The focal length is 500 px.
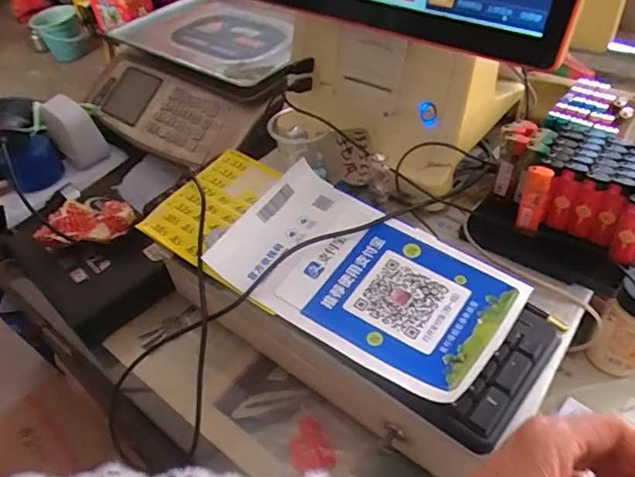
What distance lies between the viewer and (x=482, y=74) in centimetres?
48.0

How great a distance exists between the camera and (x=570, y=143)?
1.533 feet

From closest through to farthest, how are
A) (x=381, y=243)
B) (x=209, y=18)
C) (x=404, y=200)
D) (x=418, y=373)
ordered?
1. (x=418, y=373)
2. (x=381, y=243)
3. (x=404, y=200)
4. (x=209, y=18)

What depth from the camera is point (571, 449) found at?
0.26 meters

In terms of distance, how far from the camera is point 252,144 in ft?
2.14

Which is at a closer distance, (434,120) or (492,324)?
(492,324)

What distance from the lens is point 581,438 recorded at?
0.26m

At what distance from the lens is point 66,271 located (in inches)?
24.08

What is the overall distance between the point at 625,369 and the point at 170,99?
674 mm

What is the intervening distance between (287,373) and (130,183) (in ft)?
1.33

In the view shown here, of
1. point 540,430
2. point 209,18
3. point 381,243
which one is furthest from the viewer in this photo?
point 209,18

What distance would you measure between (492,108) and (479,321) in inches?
9.71

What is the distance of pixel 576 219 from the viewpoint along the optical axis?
1.522ft

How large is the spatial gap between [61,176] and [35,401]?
1.06 m

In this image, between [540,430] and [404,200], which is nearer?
[540,430]

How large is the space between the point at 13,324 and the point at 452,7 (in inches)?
52.17

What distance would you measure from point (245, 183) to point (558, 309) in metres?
0.35

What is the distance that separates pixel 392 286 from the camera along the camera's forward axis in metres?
0.44

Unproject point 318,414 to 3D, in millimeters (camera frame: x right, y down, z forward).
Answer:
(1, 174, 490)

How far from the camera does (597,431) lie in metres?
0.26

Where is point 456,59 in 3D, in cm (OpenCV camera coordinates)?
(13.0, -16.8, 46.5)

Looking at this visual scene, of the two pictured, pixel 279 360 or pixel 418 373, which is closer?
pixel 418 373

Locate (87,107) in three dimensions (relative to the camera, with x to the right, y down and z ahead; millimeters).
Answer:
(-363, -207, 782)
